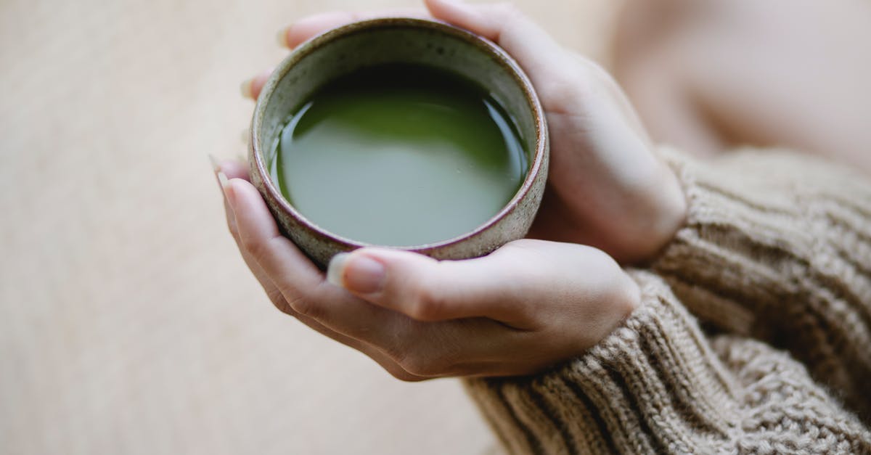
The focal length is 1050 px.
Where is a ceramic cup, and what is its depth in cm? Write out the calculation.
Pixel: (418, 51)
Edge pixels: (256, 107), (546, 138)
Size in pixels = √((546 - 256)² + (138 - 107)²) = 292 px
True size ≈ 10.4 cm
Distance = focal length × true size / size in pixels = 1050 × 10.4 / 292 = 37.4 cm
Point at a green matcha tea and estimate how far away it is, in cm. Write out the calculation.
Pixel: (400, 157)
Edge pixels: (274, 159), (525, 154)
Size in pixels = √((525 - 274)² + (159 - 154)²) = 251 px
True size ≈ 9.2 cm
Distance = focal length × true size / size in pixels = 1050 × 9.2 / 251 = 38.5 cm
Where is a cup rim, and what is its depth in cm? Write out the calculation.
Pixel: (382, 25)
Edge pixels: (253, 120), (546, 125)
Size in pixels = √((546 - 253)² + (125 - 120)²) = 293 px
True size ≈ 10.1 cm
Distance = focal length × true size / size in pixels = 1050 × 10.1 / 293 = 36.2 cm
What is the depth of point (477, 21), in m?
0.395
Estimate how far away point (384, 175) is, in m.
0.374
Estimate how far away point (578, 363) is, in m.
0.384
